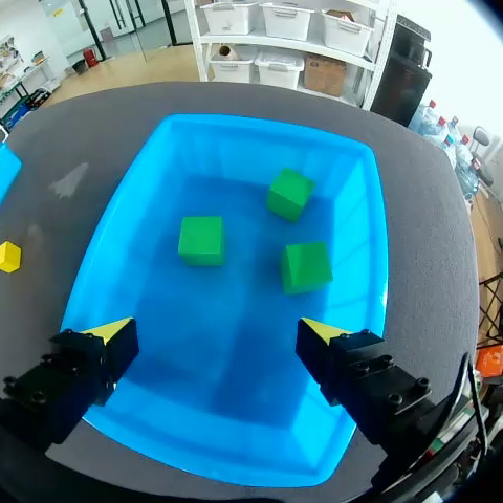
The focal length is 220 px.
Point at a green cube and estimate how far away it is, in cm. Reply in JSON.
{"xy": [202, 236], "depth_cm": 15.4}
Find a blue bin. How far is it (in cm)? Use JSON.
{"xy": [216, 400], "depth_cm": 13.7}
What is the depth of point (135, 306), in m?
0.167
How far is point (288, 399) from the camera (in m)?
0.133
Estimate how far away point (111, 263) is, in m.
0.138
